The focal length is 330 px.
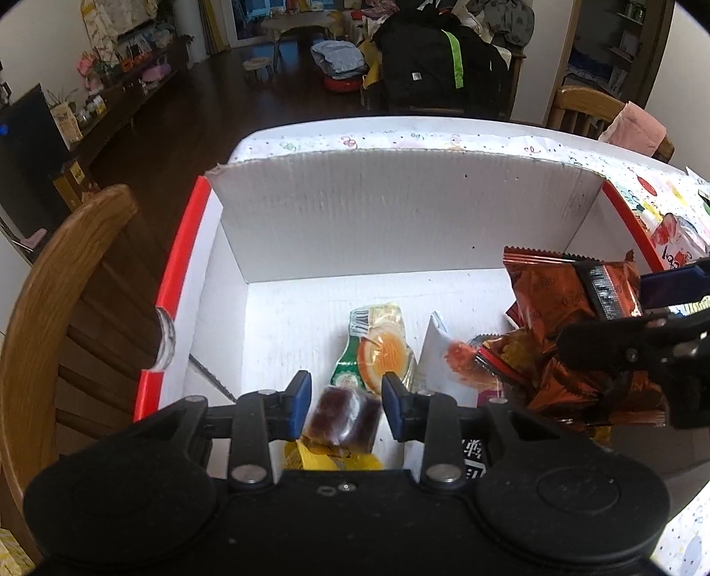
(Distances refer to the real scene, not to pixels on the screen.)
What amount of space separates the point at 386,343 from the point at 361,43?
8.781 feet

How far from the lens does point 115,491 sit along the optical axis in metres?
0.045

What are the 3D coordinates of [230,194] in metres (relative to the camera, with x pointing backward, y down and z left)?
(-0.183, -0.065, 0.071)

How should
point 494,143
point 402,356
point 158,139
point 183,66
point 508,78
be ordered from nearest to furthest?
1. point 402,356
2. point 494,143
3. point 508,78
4. point 158,139
5. point 183,66

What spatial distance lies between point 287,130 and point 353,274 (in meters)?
0.256

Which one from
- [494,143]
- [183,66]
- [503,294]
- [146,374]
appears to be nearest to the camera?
[146,374]

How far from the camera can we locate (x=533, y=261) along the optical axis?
145mm

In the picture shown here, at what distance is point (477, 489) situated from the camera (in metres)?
0.053

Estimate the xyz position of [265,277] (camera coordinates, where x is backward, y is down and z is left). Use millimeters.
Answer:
(-248, -19, 64)

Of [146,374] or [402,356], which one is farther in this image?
[402,356]

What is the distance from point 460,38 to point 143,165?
1.998m

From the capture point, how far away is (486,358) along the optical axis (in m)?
0.156

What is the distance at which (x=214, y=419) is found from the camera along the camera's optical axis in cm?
8.7

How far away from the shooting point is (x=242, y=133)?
176.4 centimetres

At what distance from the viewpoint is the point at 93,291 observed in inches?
13.16

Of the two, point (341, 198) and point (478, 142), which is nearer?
point (341, 198)

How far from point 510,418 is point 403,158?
5.85 inches

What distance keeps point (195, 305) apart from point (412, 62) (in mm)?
1727

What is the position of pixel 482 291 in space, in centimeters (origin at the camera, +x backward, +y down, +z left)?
(-24.6, -0.9, -10.5)

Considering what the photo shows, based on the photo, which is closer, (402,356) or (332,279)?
(402,356)

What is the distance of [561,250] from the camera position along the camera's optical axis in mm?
238

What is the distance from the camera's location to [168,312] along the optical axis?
12.2 centimetres

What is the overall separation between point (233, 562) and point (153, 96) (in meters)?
3.723
